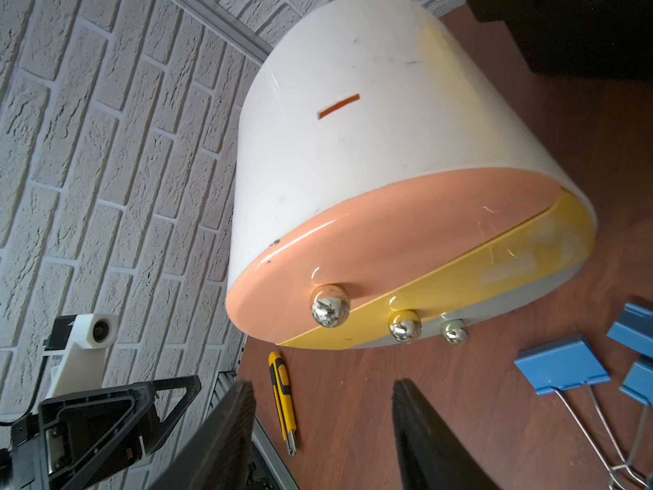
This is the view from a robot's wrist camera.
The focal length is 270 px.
| camera range to the surface at <331, 339> | 20.4cm |
| the surface at <323, 471> depth value | 38.9cm |
| the surface at <259, 231> camera range | 14.0cm |
| the surface at <220, 387> behind the surface at <174, 54> (depth) | 12.6cm |
| depth of the surface at <87, 288> | 51.2cm |
| camera-to-surface at <178, 269> distance | 59.7cm |
| line length the surface at <87, 288> to the surface at <331, 339> | 54.6cm |
